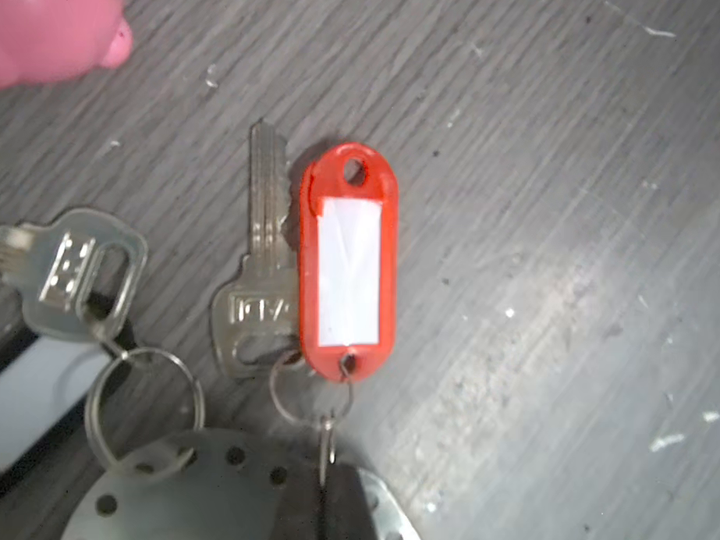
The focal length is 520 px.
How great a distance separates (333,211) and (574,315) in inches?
2.54

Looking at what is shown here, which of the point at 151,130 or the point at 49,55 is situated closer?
the point at 49,55

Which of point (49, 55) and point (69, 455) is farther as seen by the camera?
point (69, 455)

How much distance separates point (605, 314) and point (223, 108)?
103 mm

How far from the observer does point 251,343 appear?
11.7 centimetres

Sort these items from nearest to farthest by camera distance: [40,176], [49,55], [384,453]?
[49,55]
[40,176]
[384,453]

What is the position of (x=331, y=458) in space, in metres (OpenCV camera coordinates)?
(-0.007, 0.038, 0.122)

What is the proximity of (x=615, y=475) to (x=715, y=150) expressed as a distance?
3.17 inches

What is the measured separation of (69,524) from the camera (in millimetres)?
111

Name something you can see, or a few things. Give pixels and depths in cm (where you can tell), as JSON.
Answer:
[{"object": "silver key", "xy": [258, 255], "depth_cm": 11.5}, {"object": "larger ring", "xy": [145, 410]}, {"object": "black tag", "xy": [12, 410], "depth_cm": 10.6}, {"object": "red tag", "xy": [348, 259], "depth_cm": 11.6}, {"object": "thin silver keyring", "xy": [327, 442]}]

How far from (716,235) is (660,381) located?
0.04 meters

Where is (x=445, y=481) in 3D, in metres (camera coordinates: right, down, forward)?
(0.019, 0.044, 0.129)

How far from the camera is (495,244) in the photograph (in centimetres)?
12.8

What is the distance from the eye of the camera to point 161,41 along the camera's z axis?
0.11m

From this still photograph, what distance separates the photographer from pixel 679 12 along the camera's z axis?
0.443 feet

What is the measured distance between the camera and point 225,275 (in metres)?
0.11

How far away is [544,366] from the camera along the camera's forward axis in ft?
0.44

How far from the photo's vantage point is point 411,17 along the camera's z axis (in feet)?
0.39
